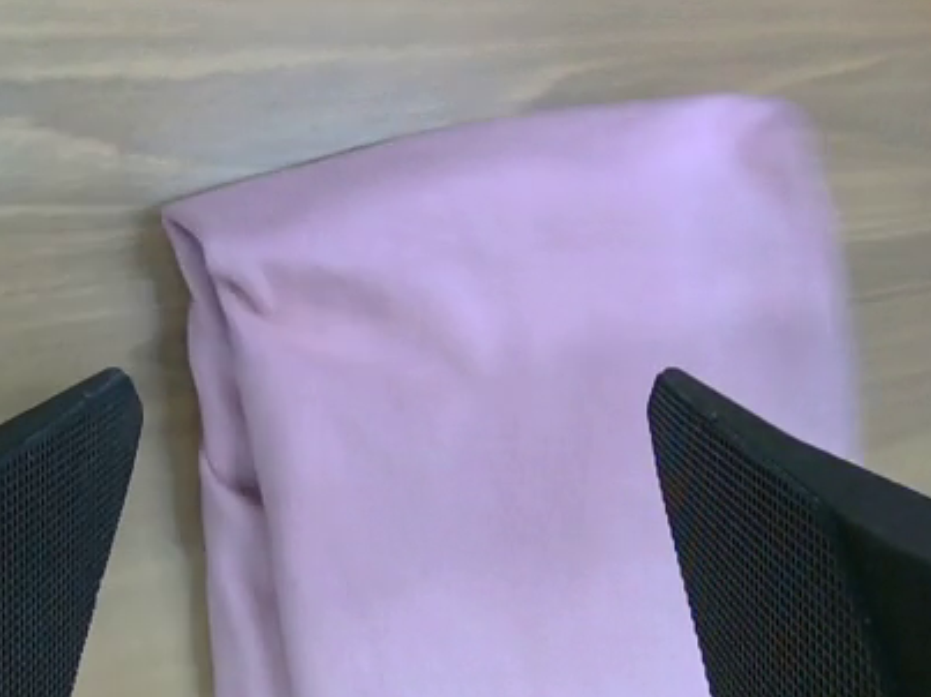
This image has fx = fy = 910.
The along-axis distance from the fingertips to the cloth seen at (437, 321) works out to 8.0 cm.
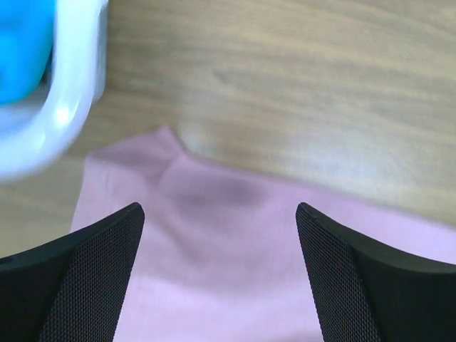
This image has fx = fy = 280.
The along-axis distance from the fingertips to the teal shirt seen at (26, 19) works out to 6.6 cm.
